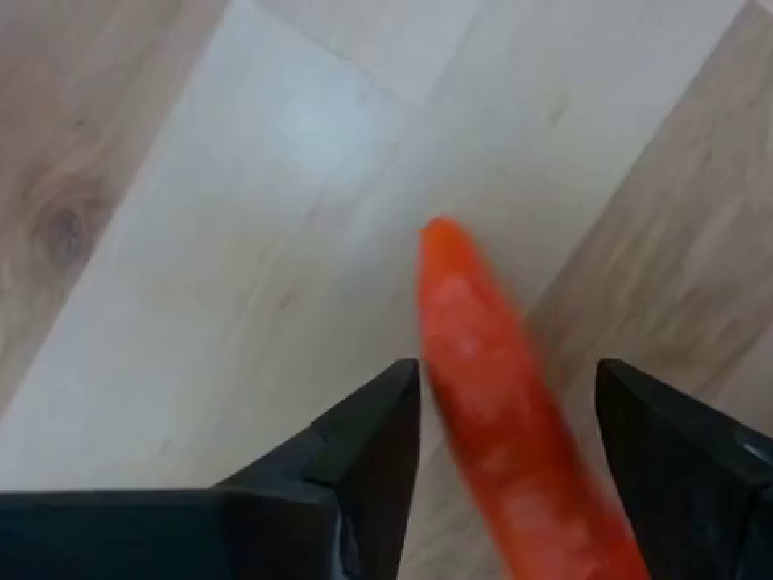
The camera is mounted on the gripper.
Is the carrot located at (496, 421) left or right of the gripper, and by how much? left: 0.3 cm
